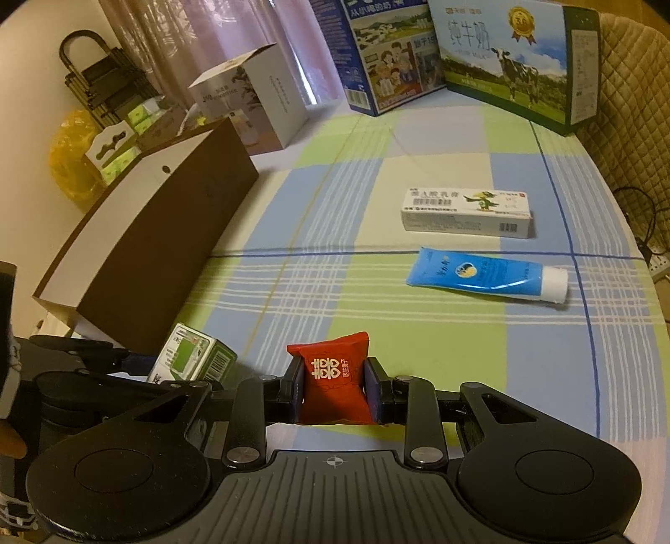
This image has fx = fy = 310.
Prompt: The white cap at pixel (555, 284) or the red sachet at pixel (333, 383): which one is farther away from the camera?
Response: the white cap

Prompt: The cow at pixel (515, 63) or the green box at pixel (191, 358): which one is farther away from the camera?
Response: the cow

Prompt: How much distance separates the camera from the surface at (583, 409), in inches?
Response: ~6.2 inches

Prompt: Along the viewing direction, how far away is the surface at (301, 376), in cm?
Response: ~12.1 centimetres

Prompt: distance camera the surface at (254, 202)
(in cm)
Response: ~43.5 centimetres

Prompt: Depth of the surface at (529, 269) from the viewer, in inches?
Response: ~8.4 inches

